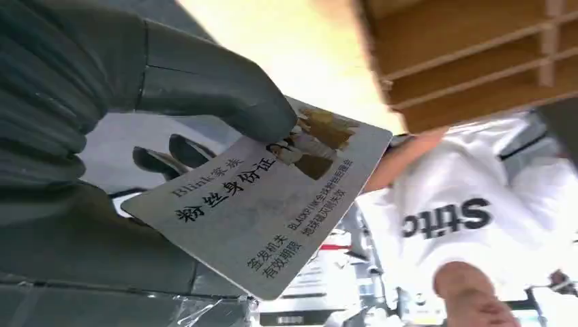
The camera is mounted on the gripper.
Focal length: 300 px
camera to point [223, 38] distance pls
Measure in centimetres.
29.6 centimetres

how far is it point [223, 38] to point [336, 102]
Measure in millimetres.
217 millimetres

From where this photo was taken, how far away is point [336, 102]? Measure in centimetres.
46.0 centimetres

